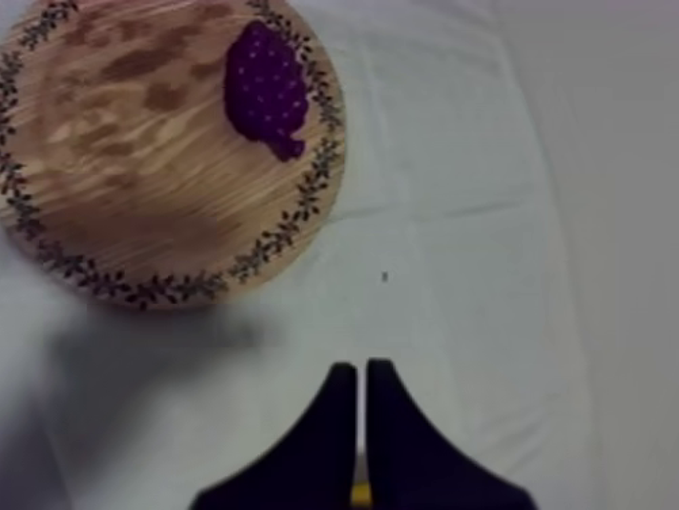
**Question:** Compare the depth of the point at x=565, y=380 and the point at x=369, y=224. Which is farther?
**Answer:** point at x=565, y=380

**Question:** is the point at x=245, y=114 further away than 300 millimeters from cam
Return a boolean.
**Answer:** true

**Question:** Is the point at x=232, y=202 farther from the camera than the point at x=466, y=42? Return a boolean.
**Answer:** false

**Question:** How far into the scene is the point at x=105, y=137, counting from the camera (mm)?
**Answer:** 367

**Question:** Give me the depth of the point at x=142, y=185. Measure in mm.
**Answer:** 376

**Question:** What's the distance between the point at x=142, y=185 and the point at x=105, y=137 (mm)?
**Answer:** 49

